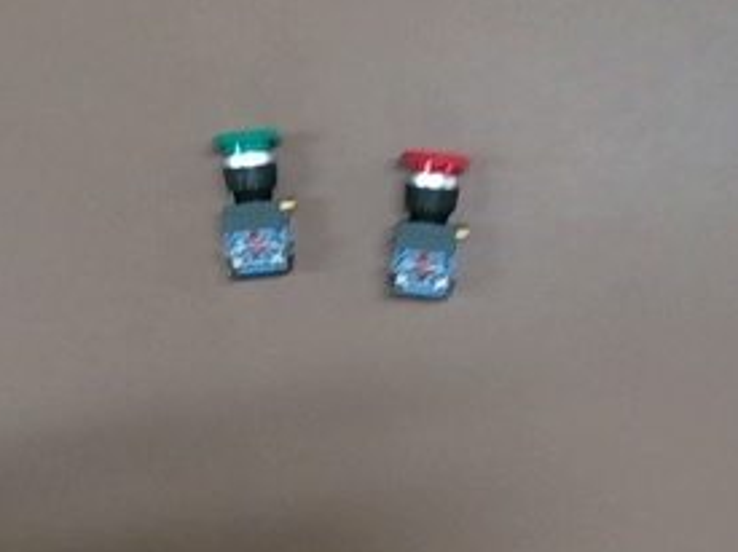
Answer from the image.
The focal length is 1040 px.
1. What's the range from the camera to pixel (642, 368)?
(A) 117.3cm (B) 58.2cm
(B) 58.2cm
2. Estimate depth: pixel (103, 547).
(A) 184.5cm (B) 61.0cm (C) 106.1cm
(B) 61.0cm
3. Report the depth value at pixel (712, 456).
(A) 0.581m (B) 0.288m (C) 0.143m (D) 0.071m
(A) 0.581m
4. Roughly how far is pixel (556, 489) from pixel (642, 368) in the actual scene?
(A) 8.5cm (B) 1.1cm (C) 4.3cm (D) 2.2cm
(A) 8.5cm
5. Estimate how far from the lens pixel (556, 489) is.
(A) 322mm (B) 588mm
(B) 588mm
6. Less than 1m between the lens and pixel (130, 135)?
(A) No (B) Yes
(B) Yes
